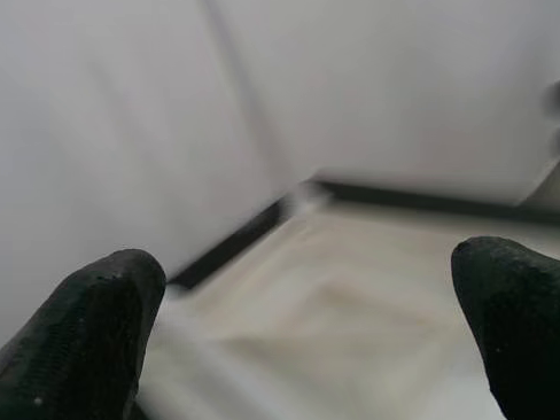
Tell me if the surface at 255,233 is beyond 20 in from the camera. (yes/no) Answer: yes
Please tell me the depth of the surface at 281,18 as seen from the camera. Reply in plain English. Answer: The camera is 32 in from the surface at 281,18.
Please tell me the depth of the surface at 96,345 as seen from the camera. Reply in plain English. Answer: Depth: 3 in.
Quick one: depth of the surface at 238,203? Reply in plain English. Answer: It's roughly 32 in from the lens.
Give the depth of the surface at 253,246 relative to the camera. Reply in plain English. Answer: It's roughly 33 in from the lens.
